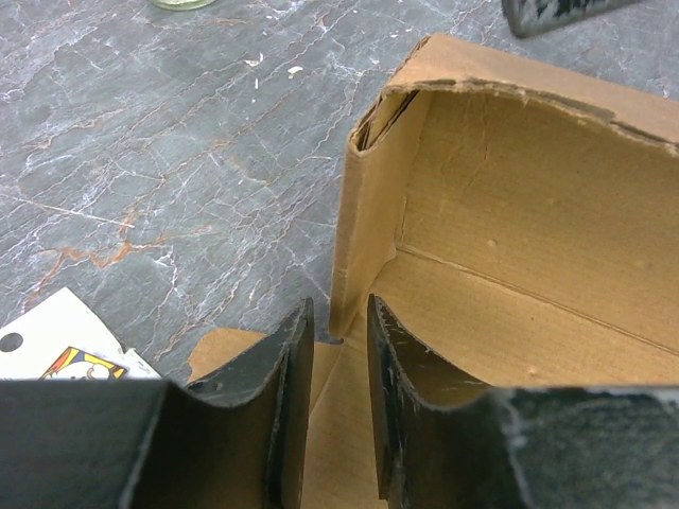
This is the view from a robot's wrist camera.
The 3D distance between the surface at (328, 373) and the surface at (410, 111) comes to 9 centimetres.
In this photo, of the surface at (658, 70) and the surface at (570, 300), the one closer to the camera is the surface at (570, 300).
With the surface at (410, 180) set to zero depth, the surface at (137, 233) sits at 4 centimetres.
